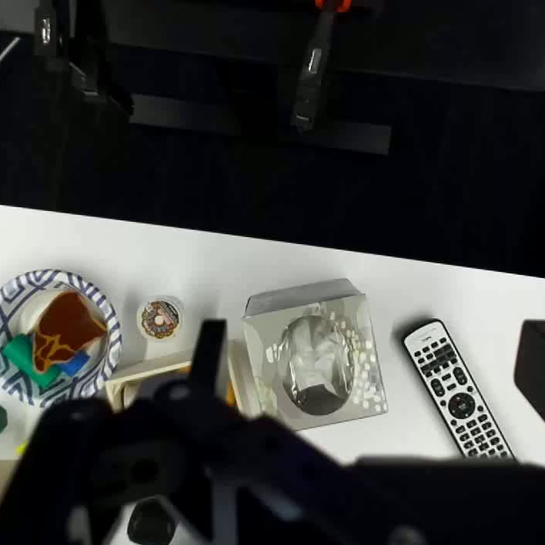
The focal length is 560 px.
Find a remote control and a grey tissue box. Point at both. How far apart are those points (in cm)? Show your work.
Remote control: pixel (461, 392), depth ≈ 60.3 cm
Grey tissue box: pixel (266, 346), depth ≈ 50.5 cm
Gap in the image plane ≈ 21.6 cm
Depth gap = 60.3 − 50.5 = 9.8 cm
Distance = √(gap in the image plane² + depth gap²) = √(21.6² + 9.8²) = 23.7 cm
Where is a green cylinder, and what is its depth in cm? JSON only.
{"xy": [25, 359], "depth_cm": 59.8}
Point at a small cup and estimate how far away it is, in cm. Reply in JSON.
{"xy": [161, 319], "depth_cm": 61.1}
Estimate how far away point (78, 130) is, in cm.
136.9
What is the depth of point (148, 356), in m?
0.63
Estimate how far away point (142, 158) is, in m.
1.37
